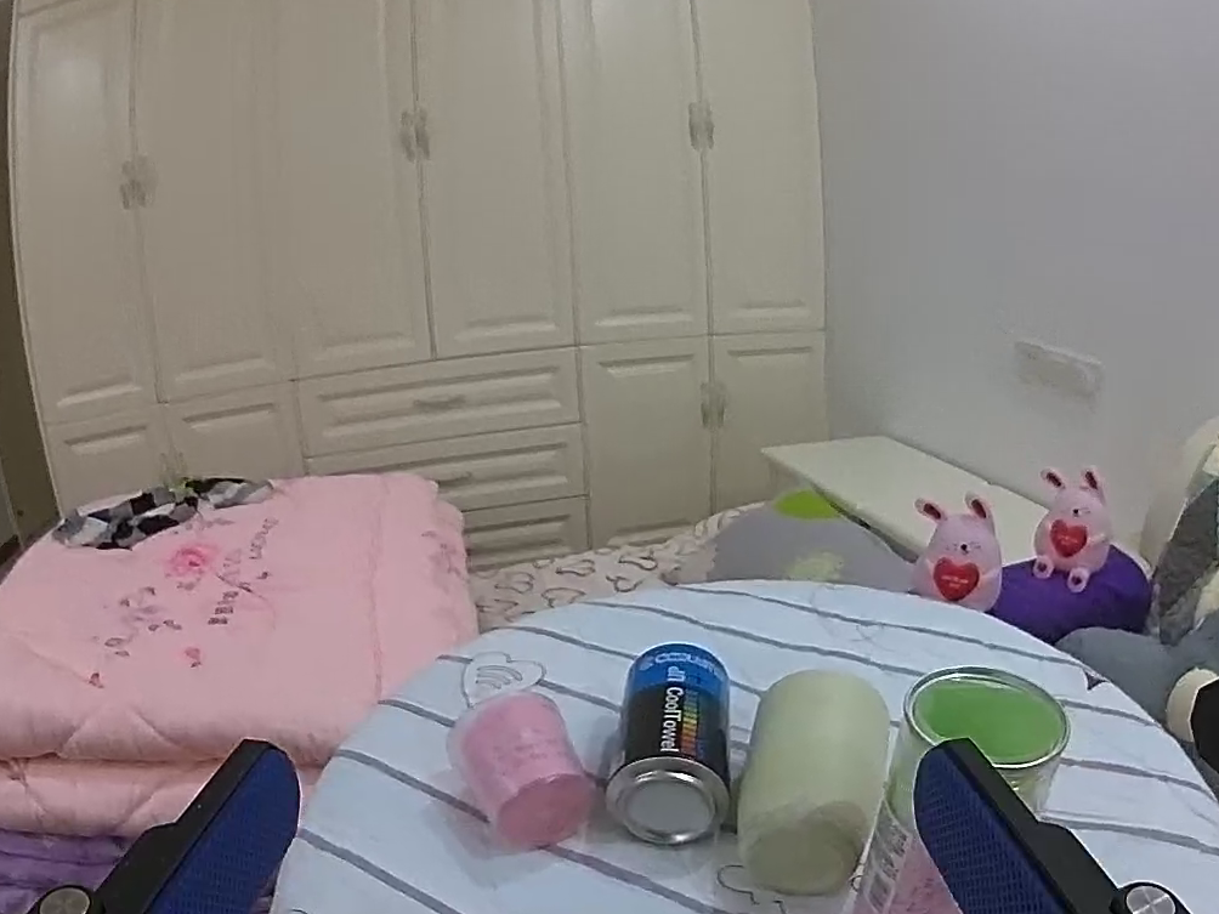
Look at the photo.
Input: To grasp the small pink cup at 512,759, what opening width is needed, in cm? Digits only.
Output: 5.9
Input: Which has the larger depth value, the pink quilt at 102,682 or the can at 668,792?
Output: pink quilt
Input: Can you estimate how wide the can at 668,792 actually is, in cm? Digits only.
Output: 5.4
